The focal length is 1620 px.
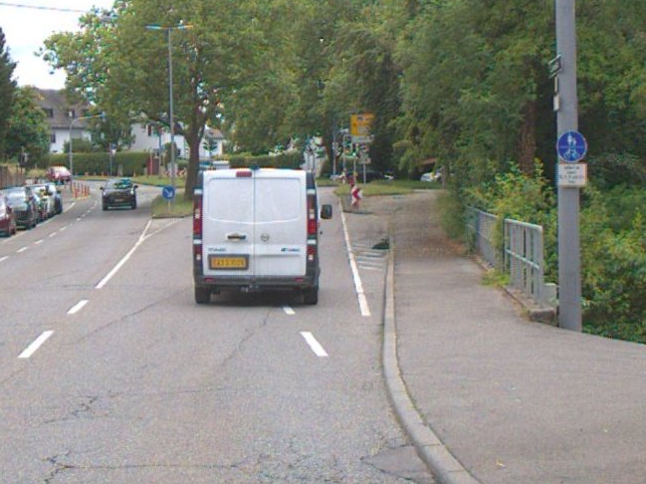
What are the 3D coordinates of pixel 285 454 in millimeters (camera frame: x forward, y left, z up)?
(9689, 224, -1201)

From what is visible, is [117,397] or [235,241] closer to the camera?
[117,397]

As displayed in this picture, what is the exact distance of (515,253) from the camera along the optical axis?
2539cm

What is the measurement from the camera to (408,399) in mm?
12259

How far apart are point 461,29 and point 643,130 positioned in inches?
372

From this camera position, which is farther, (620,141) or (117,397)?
(620,141)

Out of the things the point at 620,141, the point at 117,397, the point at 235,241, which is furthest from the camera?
the point at 620,141

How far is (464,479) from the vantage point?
867 cm

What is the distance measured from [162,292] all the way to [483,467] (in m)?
17.8

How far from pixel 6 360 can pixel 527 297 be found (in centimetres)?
970

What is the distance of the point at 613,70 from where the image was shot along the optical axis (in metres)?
37.2

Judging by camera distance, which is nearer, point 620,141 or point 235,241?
point 235,241

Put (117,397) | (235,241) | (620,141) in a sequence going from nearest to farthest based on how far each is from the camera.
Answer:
(117,397), (235,241), (620,141)

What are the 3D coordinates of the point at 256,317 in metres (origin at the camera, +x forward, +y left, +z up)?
(20.80, 0.86, -0.93)

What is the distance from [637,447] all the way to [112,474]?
302 cm

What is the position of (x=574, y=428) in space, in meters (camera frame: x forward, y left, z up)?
(10.50, -1.59, -1.12)

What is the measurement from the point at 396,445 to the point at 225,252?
12.8m

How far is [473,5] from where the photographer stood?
36.6 meters

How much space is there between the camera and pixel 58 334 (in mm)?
17486

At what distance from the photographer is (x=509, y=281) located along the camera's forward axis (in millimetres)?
26298

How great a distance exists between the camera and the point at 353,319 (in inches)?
824

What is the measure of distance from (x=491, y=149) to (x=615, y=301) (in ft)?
36.7

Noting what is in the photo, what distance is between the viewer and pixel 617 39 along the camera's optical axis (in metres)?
43.4
